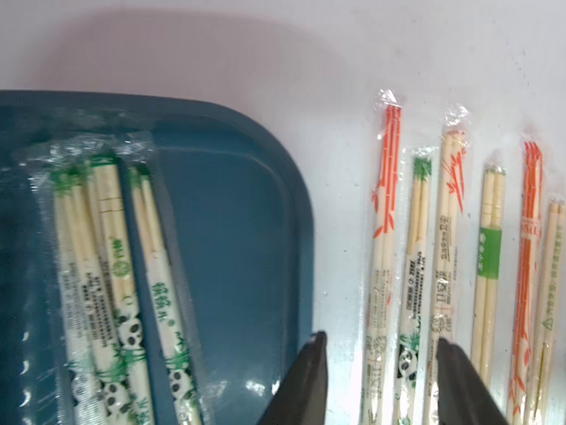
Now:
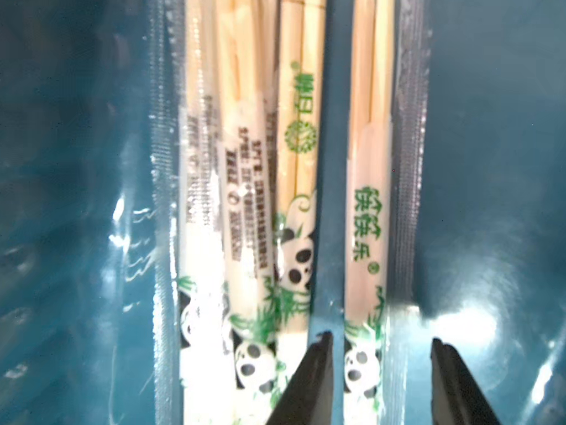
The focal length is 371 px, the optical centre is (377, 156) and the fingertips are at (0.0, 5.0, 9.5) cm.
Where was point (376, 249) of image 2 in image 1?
[170, 312]
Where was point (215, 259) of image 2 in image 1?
[84, 348]
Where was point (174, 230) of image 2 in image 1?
[62, 336]
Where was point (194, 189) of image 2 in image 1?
[70, 310]
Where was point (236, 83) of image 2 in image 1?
[83, 253]
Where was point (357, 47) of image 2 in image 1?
[139, 221]
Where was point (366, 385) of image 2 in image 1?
[183, 392]
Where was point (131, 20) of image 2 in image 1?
[28, 240]
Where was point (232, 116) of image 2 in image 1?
[82, 269]
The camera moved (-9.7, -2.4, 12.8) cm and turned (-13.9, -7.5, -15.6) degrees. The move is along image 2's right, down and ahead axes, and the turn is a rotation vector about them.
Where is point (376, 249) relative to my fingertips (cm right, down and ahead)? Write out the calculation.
In image 1: (170, 312)
Lens distortion: small
Without the rotation = (170, 312) rotated by (13.9, 7.5, 15.6) degrees = (219, 162)
Parallax in x = 219 - 376 = -157 px
Pixels from centre = 219 - 377 = -158 px
Depth = (focal length * move right - pixels from centre * move ahead) / parallax = (371 * (-9.7) - (-158) * 12.8) / (-157) = (-3598.7 - (-2022.4)) / (-157) = -1576.3 / (-157) = 10.0 cm
Right of the camera = (x - centre x) * depth / focal length = (376 - 377) * 10.0 / 371 = 0.0 cm
Down from the camera = (y - centre y) * depth / focal length = (249 - 156) * 10.0 / 371 = 2.5 cm
From the fingertips = (right, down, depth) - fingertips = (0.0, 2.5, 10.0) - (0.0, 5.0, 9.5) = (0.0, -2.5, 0.5) cm
If I closed now, would that point be between the fingertips? no
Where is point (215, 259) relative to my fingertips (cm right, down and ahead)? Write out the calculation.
In image 1: (84, 348)
Lens distortion: small, but non-square pixels can throw off triangulation
Depth: about 9.6 cm
Right of the camera: about -4.2 cm
Down from the camera: about 2.5 cm
From the fingertips = (right, down, depth) - fingertips = (-4.2, 2.5, 9.6) - (0.0, 5.0, 9.5) = (-4.2, -2.5, 0.1) cm
If I closed now, would that point be between the fingertips? no
